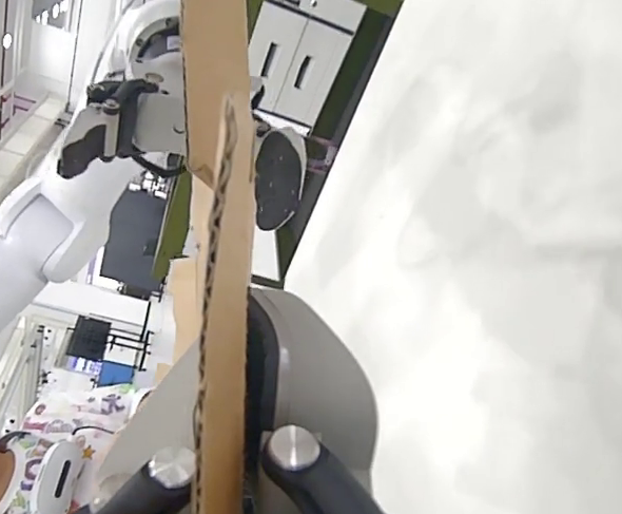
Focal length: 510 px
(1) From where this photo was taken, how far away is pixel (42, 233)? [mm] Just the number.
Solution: 524
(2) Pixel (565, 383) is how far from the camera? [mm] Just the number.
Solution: 268
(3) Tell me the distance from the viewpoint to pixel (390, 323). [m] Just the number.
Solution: 0.455
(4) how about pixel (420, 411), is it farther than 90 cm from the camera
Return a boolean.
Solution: False
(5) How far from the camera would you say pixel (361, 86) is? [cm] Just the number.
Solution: 120.9
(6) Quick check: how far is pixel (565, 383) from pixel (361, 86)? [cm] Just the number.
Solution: 104.6
